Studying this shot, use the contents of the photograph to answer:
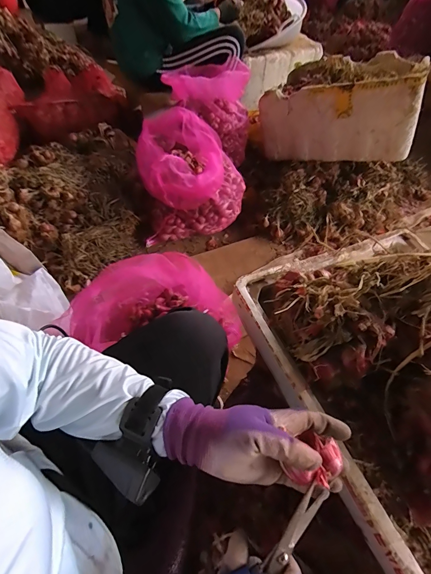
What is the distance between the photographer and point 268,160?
1443 millimetres

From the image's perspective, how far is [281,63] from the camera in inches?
63.31

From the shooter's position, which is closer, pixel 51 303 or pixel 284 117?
pixel 51 303

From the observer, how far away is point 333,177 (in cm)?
132.4

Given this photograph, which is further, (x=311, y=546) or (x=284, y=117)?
(x=284, y=117)

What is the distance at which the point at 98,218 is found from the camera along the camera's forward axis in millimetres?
1061

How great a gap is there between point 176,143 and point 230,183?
0.857ft

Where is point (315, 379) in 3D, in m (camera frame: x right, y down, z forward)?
(0.137, 0.126, 0.423)

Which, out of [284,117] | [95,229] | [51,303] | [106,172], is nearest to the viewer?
[51,303]

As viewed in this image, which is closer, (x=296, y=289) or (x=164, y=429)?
(x=164, y=429)

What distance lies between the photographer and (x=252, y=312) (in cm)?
48.4

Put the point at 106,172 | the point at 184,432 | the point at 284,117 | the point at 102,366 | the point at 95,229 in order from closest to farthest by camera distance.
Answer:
the point at 184,432 → the point at 102,366 → the point at 95,229 → the point at 106,172 → the point at 284,117

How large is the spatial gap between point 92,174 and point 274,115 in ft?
2.58

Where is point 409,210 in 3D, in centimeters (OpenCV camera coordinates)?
(83.4, -33.0, 133.0)

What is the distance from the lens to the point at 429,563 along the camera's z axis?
0.35 metres

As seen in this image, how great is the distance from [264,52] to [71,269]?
1.46 meters

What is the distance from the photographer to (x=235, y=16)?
142.4cm

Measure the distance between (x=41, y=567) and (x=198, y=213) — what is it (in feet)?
3.22

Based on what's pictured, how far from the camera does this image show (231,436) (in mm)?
275

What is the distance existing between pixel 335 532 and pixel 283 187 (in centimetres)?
112.5

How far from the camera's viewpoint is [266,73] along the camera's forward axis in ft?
5.26

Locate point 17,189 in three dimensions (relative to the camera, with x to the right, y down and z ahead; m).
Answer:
(-0.636, -0.313, 0.996)

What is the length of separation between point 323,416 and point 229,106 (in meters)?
1.22
